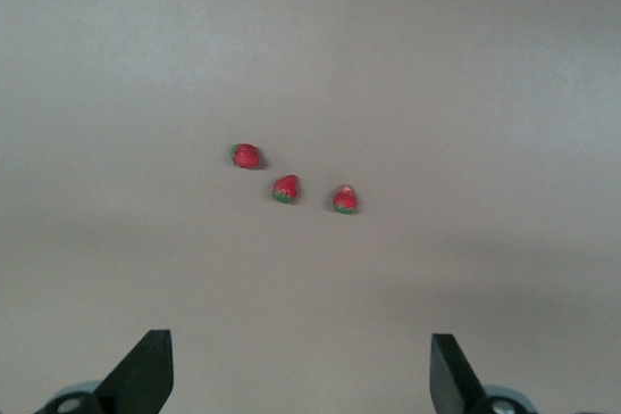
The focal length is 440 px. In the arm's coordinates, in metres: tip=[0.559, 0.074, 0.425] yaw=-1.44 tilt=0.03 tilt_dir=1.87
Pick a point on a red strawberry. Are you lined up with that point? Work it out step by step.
Red strawberry: pixel (284, 191)
Where the gripper would land: (331, 187)
Offset right in the picture: about -0.061 m
Offset up in the picture: about -0.001 m
Picture right, in the arm's axes = (cos(yaw), sin(yaw)) = (cos(-1.44), sin(-1.44)) = (0.130, -0.991)
Picture up, in the arm's axes = (-sin(yaw), cos(yaw)) = (0.991, 0.130)
Move = offset right * picture right + offset up * picture up = -0.061 * (0.130, -0.991) + (-0.001) * (0.991, 0.130) = (-0.009, 0.060) m
Goal = tip + move = (0.559, 0.074) + (-0.009, 0.060) = (0.550, 0.134) m
Length of the move = sqrt((-0.009)^2 + 0.060^2) = 0.061 m
Lined up (within 0.02 m)? 0.061 >= 0.02, so no
